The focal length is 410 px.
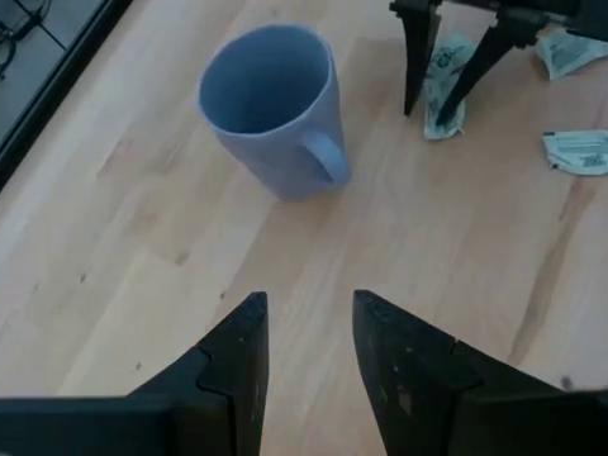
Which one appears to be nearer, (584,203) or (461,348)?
(461,348)

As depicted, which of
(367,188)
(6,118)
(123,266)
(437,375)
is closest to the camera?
(437,375)

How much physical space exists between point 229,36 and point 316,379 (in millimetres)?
342

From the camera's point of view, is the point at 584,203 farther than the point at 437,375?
Yes

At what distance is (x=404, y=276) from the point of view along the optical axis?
0.927 feet

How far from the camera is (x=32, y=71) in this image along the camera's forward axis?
2.008 metres

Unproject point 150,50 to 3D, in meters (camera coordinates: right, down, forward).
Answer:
(-0.171, -0.197, 0.441)

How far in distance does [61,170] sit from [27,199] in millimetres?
47

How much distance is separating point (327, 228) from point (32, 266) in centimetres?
28.1

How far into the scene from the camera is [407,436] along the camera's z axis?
0.076 m

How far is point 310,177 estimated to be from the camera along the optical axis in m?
0.291

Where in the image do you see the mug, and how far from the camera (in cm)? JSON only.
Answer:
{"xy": [279, 108], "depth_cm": 31.3}

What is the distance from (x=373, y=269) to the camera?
0.290m

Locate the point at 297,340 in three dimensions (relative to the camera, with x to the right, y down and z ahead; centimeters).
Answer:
(-0.5, 7.7, 28.3)

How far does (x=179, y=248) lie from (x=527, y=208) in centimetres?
25.7

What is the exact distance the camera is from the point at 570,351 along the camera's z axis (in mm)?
245

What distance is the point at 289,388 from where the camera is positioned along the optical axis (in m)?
0.272

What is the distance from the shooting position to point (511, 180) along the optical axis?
0.954ft
